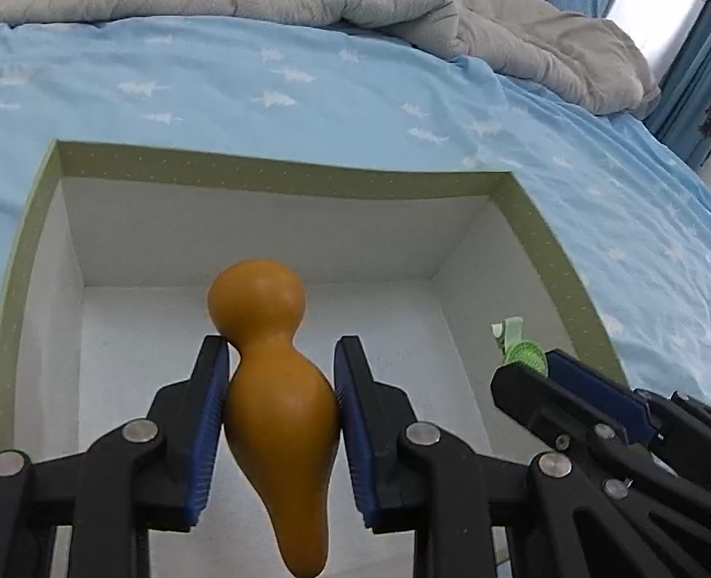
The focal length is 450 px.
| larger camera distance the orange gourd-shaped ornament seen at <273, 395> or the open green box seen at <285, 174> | the open green box |
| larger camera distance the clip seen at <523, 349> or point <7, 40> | point <7, 40> |
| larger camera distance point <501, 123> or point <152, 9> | point <501, 123> |
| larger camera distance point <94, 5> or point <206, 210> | point <94, 5> |
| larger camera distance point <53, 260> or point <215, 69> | point <215, 69> |
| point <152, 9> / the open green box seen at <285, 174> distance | 39.9 cm |
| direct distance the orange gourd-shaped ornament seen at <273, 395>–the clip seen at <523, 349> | 10.7 cm |
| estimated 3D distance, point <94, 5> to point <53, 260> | 41.2 cm |
